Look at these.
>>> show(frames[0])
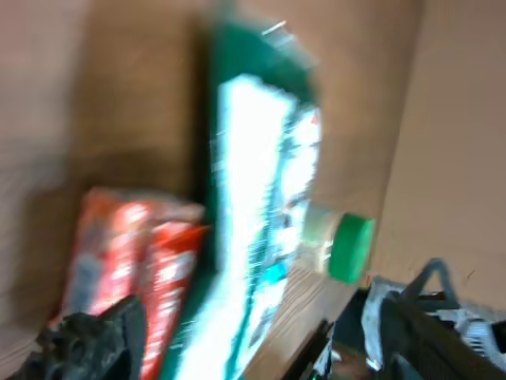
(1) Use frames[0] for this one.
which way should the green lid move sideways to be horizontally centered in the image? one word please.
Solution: left
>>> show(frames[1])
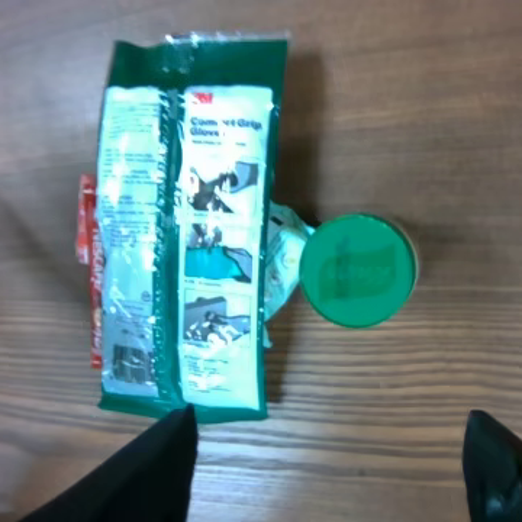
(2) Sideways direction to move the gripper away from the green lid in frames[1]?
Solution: left
